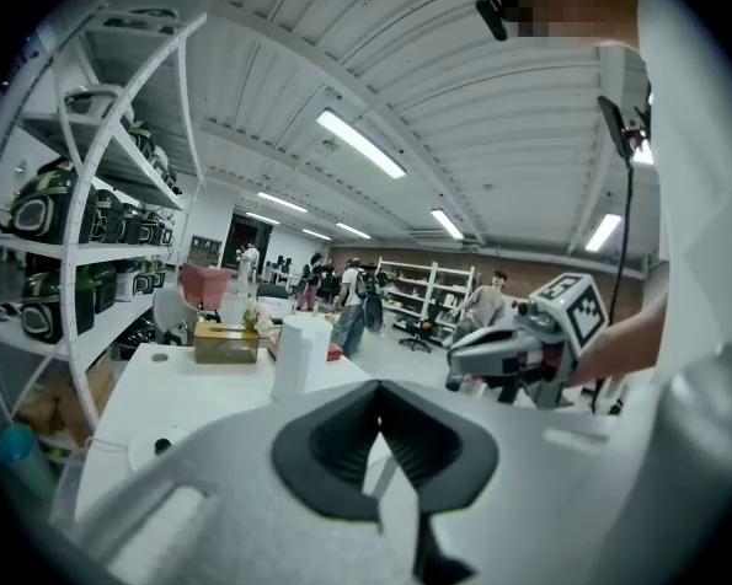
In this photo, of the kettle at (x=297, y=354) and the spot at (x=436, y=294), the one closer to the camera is the kettle at (x=297, y=354).
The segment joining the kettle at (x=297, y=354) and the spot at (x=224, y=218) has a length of 5.7m.
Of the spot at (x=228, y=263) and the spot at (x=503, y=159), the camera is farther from the spot at (x=228, y=263).
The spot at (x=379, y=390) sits 0.1m from the camera.
